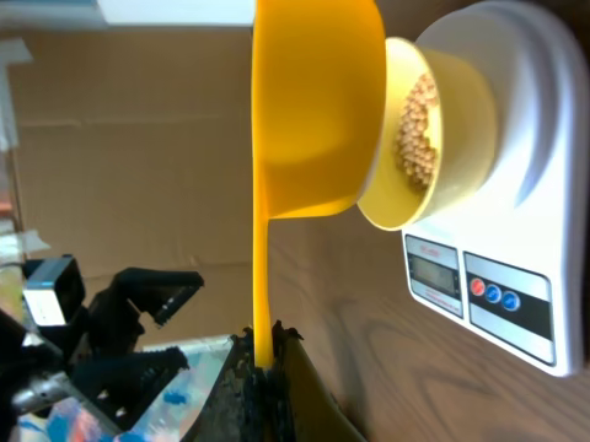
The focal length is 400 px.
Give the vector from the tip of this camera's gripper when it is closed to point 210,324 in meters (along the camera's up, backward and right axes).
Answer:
(-0.248, -0.975, -0.221)

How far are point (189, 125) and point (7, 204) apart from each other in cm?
47.7

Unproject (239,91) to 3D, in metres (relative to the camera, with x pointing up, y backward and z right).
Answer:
(0.332, -1.010, -0.145)

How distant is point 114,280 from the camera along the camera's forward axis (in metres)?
0.37

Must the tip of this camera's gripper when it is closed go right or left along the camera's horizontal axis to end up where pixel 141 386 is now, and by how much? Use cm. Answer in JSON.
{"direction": "left", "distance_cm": 10.3}

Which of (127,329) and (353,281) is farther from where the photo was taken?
(353,281)

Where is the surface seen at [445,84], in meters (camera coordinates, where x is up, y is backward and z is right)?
(0.070, -0.211, 0.076)

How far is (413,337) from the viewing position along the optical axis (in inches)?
15.89

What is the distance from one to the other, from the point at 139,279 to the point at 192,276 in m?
0.05

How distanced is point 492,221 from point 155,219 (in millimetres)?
870

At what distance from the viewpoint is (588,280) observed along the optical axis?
0.763 feet

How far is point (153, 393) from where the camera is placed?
288mm

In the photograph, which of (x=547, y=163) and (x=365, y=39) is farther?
(x=547, y=163)

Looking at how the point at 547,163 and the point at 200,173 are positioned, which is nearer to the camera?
the point at 547,163

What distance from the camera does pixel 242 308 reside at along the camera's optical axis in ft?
3.59

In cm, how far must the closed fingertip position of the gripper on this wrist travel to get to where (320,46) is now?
7.8

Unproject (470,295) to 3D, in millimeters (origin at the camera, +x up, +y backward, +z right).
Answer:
(-53, -296, 123)

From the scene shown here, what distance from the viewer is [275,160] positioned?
0.10 meters

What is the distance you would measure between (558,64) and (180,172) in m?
0.89

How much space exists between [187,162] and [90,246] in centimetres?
32.1

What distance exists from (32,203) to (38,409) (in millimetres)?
727

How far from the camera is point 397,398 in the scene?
0.44 metres

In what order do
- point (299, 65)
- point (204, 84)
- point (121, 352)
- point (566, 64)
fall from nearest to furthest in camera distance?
point (299, 65) → point (566, 64) → point (121, 352) → point (204, 84)

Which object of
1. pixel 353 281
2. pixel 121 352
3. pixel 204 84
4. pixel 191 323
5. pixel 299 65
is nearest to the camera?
pixel 299 65

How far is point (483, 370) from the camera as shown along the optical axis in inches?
12.43

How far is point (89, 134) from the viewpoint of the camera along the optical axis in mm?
915

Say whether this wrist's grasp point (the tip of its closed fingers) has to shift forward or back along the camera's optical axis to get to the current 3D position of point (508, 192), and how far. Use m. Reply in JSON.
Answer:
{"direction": "forward", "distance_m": 0.141}
